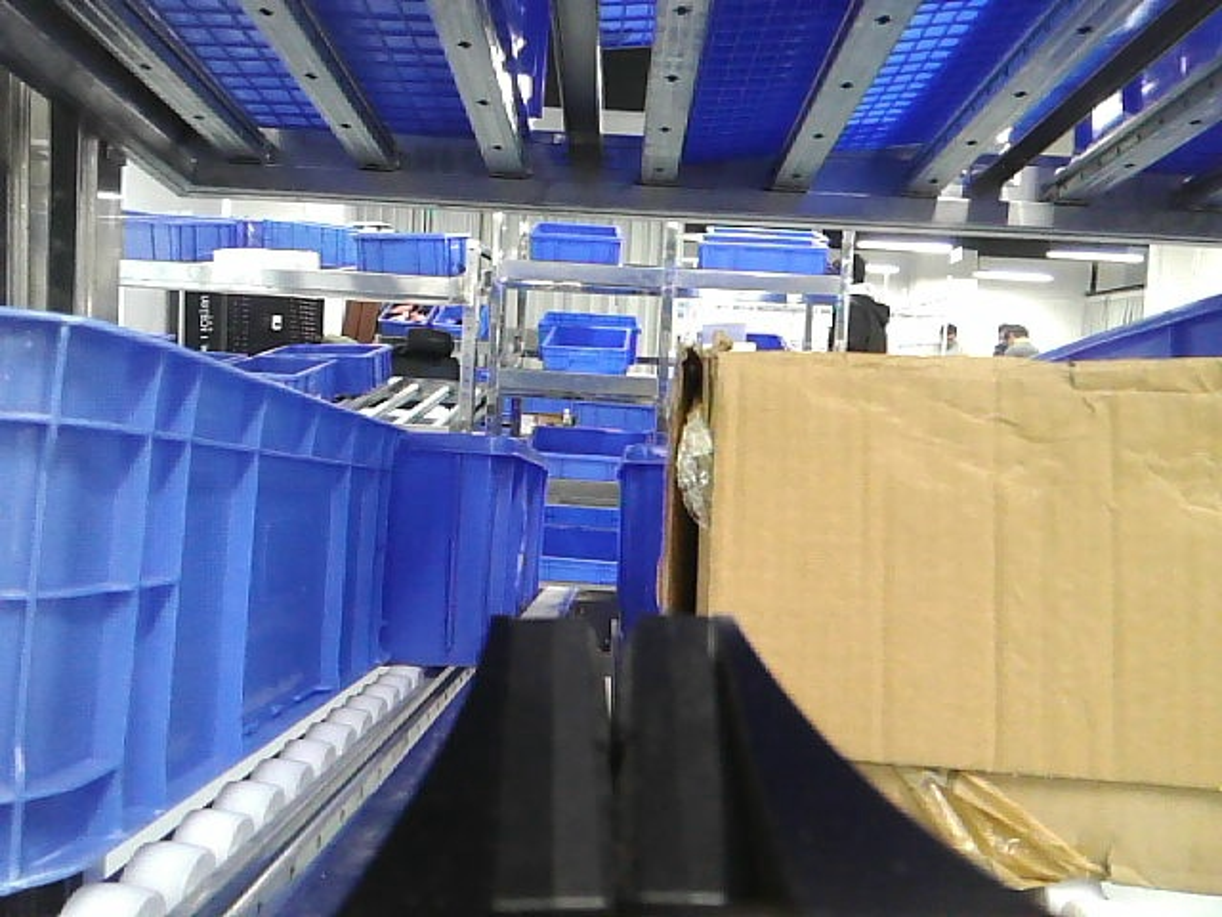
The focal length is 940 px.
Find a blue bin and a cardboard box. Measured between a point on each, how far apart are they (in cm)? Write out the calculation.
Blue bin: pixel (193, 612), depth: about 35.9 cm
Cardboard box: pixel (955, 554), depth: about 36.4 cm
Difference in the image plane: about 29.1 cm
Depth difference = 36.4 - 35.9 = 0.5 cm
Total distance = sqrt(difference in the image plane^2 + depth difference^2) = sqrt(29.1^2 + 0.5^2) = 29.1 cm
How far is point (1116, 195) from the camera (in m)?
1.126
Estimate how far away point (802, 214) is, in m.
1.082
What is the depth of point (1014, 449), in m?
0.367
